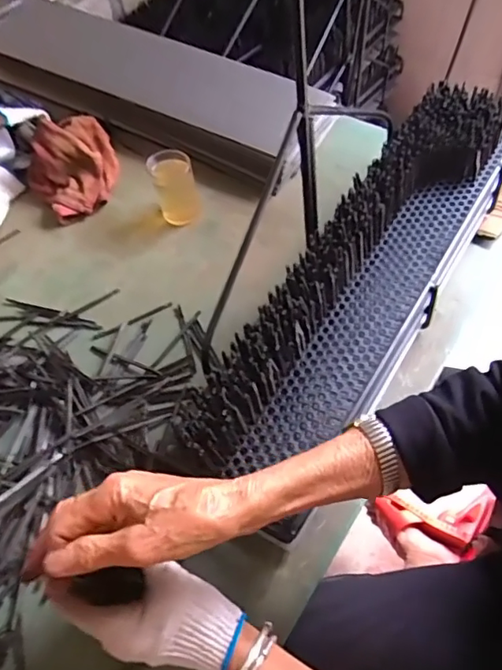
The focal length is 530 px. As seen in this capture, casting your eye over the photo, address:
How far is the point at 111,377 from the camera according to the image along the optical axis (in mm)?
640

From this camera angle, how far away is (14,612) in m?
0.505

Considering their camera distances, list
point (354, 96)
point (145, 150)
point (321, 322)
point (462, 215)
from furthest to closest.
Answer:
point (354, 96) > point (145, 150) > point (462, 215) > point (321, 322)

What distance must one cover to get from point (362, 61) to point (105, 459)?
1130 millimetres

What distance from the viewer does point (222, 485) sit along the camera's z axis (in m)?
0.363

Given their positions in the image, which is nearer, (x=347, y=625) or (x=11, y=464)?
(x=347, y=625)

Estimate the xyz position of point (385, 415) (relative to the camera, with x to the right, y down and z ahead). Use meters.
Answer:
(0.106, 0.063, 0.403)

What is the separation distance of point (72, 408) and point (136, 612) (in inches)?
10.85

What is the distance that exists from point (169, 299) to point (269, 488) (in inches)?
15.21

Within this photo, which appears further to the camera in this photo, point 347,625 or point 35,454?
point 35,454

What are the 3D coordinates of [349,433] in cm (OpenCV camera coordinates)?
(7.5, 7.5, 39.3)

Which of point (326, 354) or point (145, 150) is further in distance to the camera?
point (145, 150)

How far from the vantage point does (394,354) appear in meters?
0.522

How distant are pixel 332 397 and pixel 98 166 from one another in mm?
523

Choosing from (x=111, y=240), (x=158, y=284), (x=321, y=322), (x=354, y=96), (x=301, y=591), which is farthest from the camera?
(x=354, y=96)

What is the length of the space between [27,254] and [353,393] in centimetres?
51.9

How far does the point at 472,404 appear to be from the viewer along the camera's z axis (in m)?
0.380

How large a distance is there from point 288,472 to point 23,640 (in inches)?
12.56

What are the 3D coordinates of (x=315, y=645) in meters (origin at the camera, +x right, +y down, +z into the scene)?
(0.065, 0.312, 0.509)

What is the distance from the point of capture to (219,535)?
0.348 m

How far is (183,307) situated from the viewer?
0.687 m

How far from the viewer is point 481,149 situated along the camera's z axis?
1.978 ft

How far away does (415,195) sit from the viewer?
2.064ft
